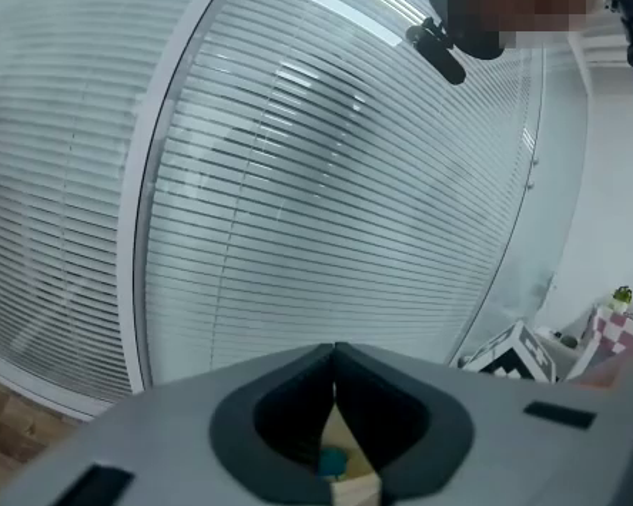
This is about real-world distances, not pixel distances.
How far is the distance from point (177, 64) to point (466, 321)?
0.939 meters

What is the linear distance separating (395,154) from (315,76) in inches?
7.23

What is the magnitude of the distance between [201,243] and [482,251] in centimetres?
67.0

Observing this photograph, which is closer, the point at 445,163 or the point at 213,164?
the point at 213,164

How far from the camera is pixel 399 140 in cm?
32.9

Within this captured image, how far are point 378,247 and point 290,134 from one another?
0.819ft

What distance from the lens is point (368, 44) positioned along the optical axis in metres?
0.254

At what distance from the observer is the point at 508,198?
472mm

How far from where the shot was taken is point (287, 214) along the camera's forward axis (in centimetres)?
32.6

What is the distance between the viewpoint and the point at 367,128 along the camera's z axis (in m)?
0.310

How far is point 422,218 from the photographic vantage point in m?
0.401

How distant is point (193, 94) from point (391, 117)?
0.307 meters

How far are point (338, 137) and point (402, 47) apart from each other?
21.3 centimetres

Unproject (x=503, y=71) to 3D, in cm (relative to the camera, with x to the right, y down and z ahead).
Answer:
(47.2, -46.1, 32.4)

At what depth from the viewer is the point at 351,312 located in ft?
1.427

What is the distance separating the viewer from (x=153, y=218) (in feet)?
0.906

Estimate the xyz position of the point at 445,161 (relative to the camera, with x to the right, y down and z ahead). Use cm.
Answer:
(26.0, -18.5, 37.0)

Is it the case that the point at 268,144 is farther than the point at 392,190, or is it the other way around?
the point at 392,190

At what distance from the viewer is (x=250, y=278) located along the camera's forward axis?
1.139ft

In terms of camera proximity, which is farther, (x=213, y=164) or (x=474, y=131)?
(x=474, y=131)

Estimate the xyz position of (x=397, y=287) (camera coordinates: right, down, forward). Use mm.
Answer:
(174, 76, 446)
